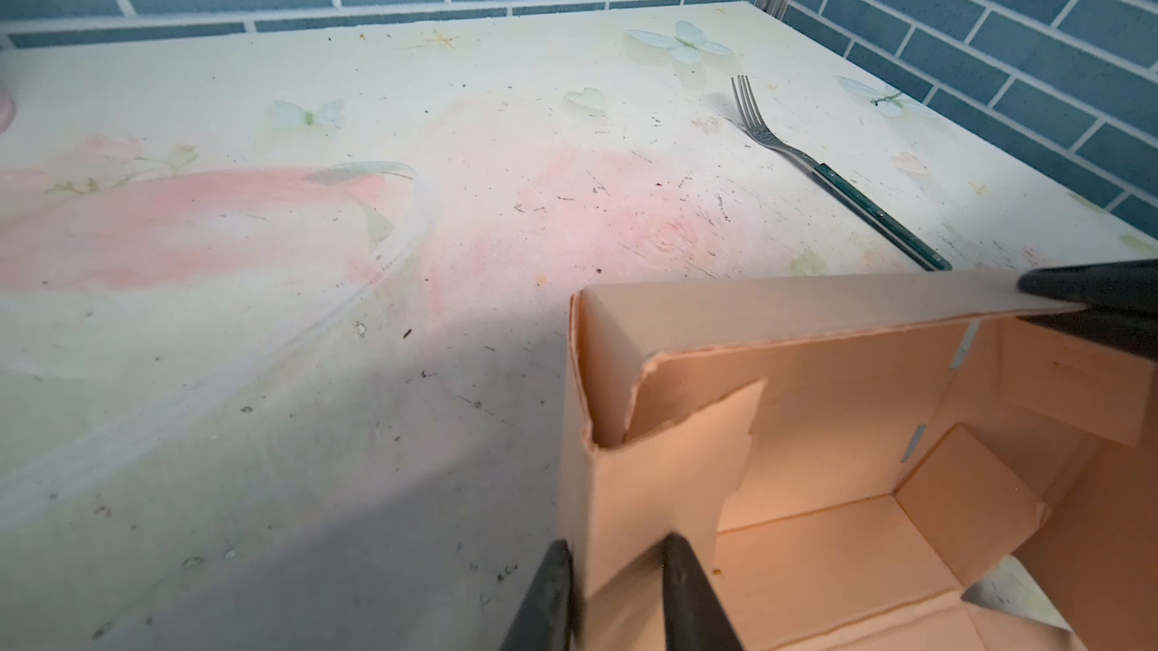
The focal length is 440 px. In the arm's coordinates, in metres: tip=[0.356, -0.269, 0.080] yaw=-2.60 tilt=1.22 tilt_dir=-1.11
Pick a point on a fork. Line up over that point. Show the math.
Fork: pixel (853, 199)
Spot straight below the gripper: (610, 557)
Gap right in the picture ≈ 0.202 m
Gap up in the picture ≈ 0.253 m
Picture right, in the arm's axes = (cos(yaw), sin(yaw)) = (cos(-2.60), sin(-2.60)) = (-0.857, -0.516)
Picture up, in the arm's axes = (-sin(yaw), cos(yaw)) = (0.516, -0.857)
Move = gap right × picture right + gap up × picture up = 0.202 × (-0.857, -0.516) + 0.253 × (0.516, -0.857) = (-0.043, -0.321) m
Goal = tip + move = (0.356, -0.269) + (-0.043, -0.321) = (0.313, -0.590) m
Distance to move = √((-0.043)² + (-0.321)²) = 0.324 m
Lined up before moving (within 0.02 m)? 0.324 ≥ 0.02, so no
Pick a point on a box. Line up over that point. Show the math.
Box: pixel (866, 435)
Spot straight below the gripper: (610, 557)
Gap right in the picture ≈ 0.105 m
Gap up in the picture ≈ 0.050 m
Picture right, in the arm's axes = (cos(yaw), sin(yaw)) = (cos(-2.60), sin(-2.60)) = (-0.857, -0.516)
Picture up, in the arm's axes = (-sin(yaw), cos(yaw)) = (0.516, -0.857)
Move = gap right × picture right + gap up × picture up = 0.105 × (-0.857, -0.516) + 0.050 × (0.516, -0.857) = (-0.064, -0.097) m
Goal = tip + move = (0.356, -0.269) + (-0.064, -0.097) = (0.292, -0.366) m
Distance to move = √((-0.064)² + (-0.097)²) = 0.116 m
Lined up before moving (within 0.02 m)? 0.116 ≥ 0.02, so no
